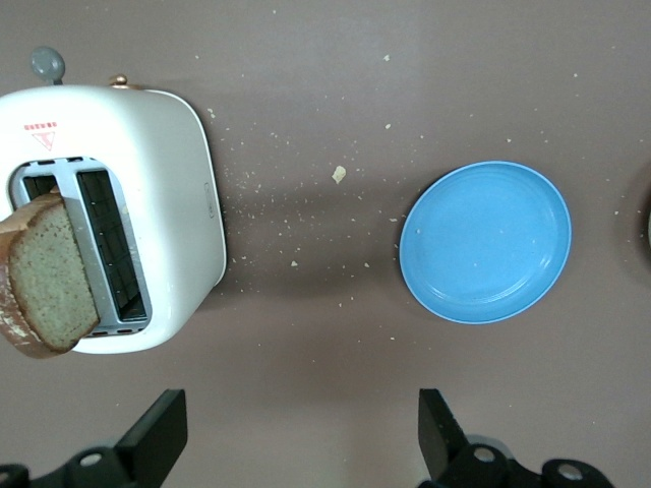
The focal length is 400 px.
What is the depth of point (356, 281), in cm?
49.3
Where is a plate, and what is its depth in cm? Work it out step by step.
Position in the image: (486, 238)
Endpoints: (423, 304), (547, 180)
Span in pixels = √((547 − 423)² + (304 − 180)²) = 175 px
Real span ≈ 19.8 cm
Depth = focal length × real span / span in pixels = 400 × 19.8 / 175 = 45.3 cm
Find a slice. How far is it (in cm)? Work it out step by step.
Position in the image: (48, 312)
Endpoints: (17, 209), (57, 353)
Span in pixels = √((57 − 17)² + (353 − 209)²) = 149 px
Real span ≈ 10.6 cm
Depth = focal length × real span / span in pixels = 400 × 10.6 / 149 = 28.5 cm
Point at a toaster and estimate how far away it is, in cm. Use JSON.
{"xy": [125, 155], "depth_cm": 29.0}
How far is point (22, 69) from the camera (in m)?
0.416
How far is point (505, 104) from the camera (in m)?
0.427
